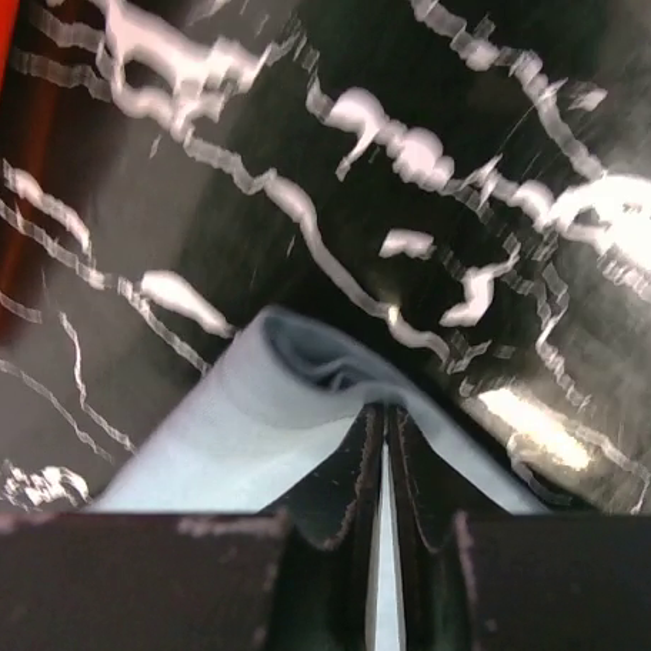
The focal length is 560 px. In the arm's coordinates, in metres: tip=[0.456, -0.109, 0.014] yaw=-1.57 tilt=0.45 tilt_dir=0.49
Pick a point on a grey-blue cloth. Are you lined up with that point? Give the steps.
Grey-blue cloth: at (279, 400)
Where the gripper would land: (384, 418)
Error right in the image ~ -0.029 m
Error up in the image ~ 0.003 m
Image right, in the arm's axes = (cos(yaw), sin(yaw)) = (cos(-1.57), sin(-1.57)) = (0.001, -1.000)
Image up, in the arm's axes = (-sin(yaw), cos(yaw)) = (1.000, 0.001)
Move = error right * image right + error up * image up = -0.029 * (0.001, -1.000) + 0.003 * (1.000, 0.001) = (0.003, 0.029) m
Target = tip + move = (0.456, -0.109) + (0.003, 0.029) = (0.459, -0.080) m
Length of the move = sqrt(0.003**2 + 0.029**2) = 0.029 m
Lined up (within 0.02 m)? 0.029 >= 0.02, so no
